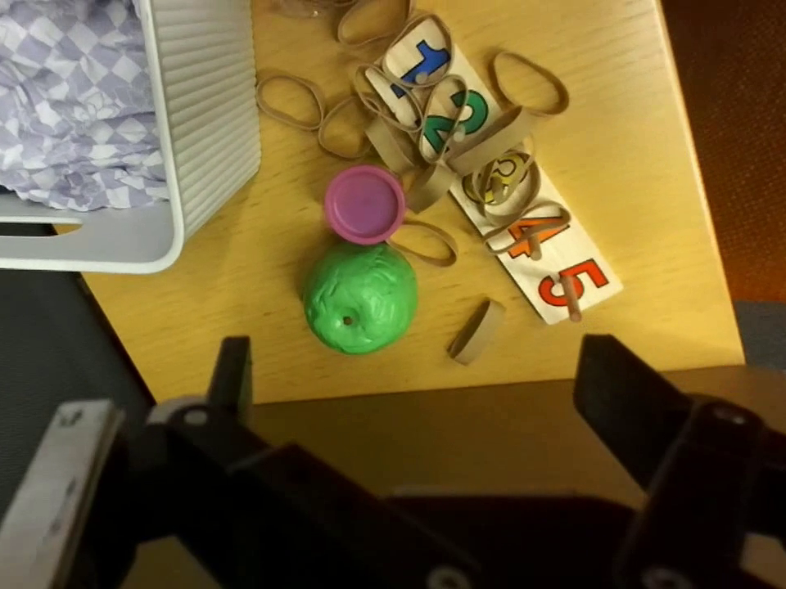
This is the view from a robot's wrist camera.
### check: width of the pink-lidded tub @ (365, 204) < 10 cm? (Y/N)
Y

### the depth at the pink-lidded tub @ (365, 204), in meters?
0.378 m

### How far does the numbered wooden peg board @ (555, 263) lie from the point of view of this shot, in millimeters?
409 mm

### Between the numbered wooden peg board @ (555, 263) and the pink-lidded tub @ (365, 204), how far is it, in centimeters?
14.0 cm

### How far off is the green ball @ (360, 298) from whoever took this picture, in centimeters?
38.8 cm

